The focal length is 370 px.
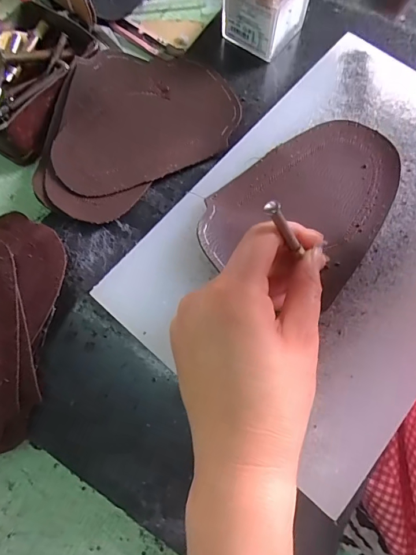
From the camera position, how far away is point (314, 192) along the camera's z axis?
26.0 centimetres

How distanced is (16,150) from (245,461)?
0.31m

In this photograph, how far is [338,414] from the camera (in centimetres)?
21.9

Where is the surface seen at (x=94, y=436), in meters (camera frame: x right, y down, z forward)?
(-0.076, 0.106, 0.244)

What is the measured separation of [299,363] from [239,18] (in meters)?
0.30

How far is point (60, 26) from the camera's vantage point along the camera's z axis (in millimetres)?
327

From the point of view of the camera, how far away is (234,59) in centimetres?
34.2

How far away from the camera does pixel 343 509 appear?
0.667ft

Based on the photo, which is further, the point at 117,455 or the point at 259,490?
the point at 117,455

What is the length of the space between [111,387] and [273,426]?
13.9 cm

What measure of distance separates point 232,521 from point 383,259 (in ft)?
0.61

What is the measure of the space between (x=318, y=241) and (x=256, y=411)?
0.10 m

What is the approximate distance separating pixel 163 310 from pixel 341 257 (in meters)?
0.12

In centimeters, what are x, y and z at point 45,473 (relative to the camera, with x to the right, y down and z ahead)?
(-11.4, 13.8, 25.8)

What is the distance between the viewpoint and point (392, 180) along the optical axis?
0.26 m

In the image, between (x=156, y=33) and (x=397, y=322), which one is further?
(x=156, y=33)

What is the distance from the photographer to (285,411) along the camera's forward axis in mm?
155

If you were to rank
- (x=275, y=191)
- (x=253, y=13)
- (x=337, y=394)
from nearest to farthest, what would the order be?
(x=337, y=394) → (x=275, y=191) → (x=253, y=13)

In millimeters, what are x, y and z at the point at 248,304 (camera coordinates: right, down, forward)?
(17, 12, 159)

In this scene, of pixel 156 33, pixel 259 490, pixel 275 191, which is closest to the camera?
pixel 259 490

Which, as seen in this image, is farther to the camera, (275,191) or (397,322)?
(275,191)

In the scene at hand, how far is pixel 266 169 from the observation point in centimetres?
26.4

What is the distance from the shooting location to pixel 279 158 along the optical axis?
26.6 centimetres
